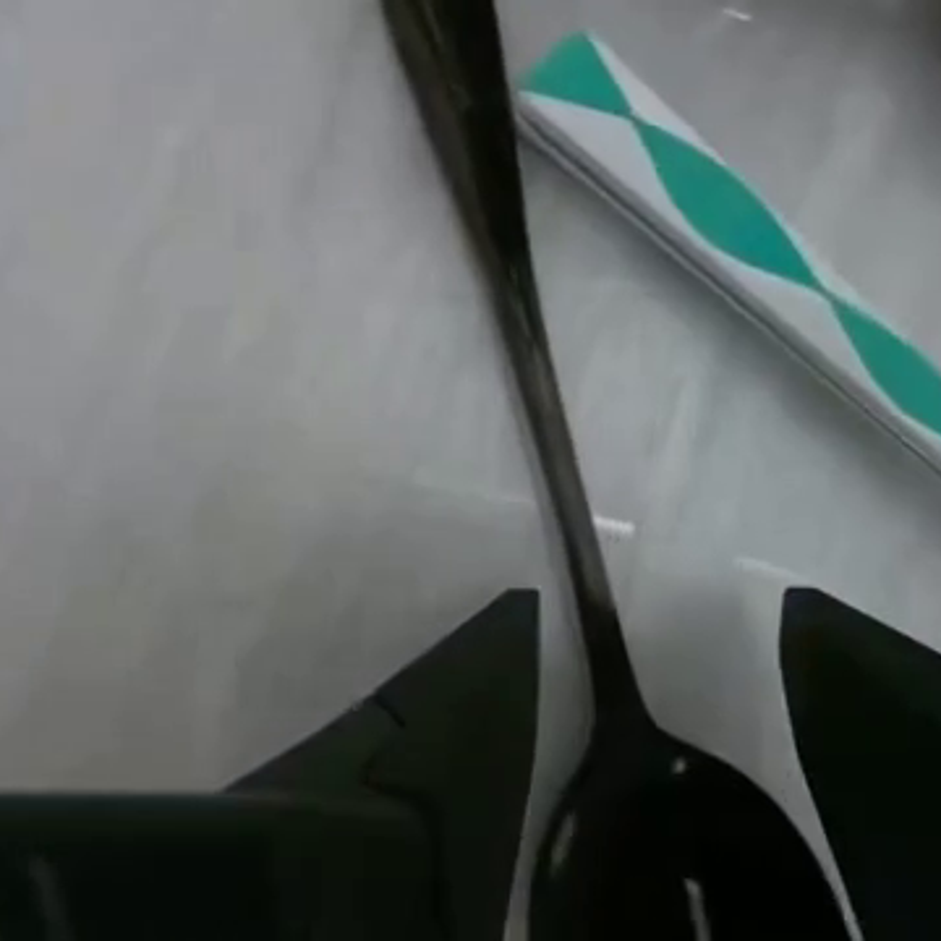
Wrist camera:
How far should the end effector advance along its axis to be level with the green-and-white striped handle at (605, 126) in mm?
25
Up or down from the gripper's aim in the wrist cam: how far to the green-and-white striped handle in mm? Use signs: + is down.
-60
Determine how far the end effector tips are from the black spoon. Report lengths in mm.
29
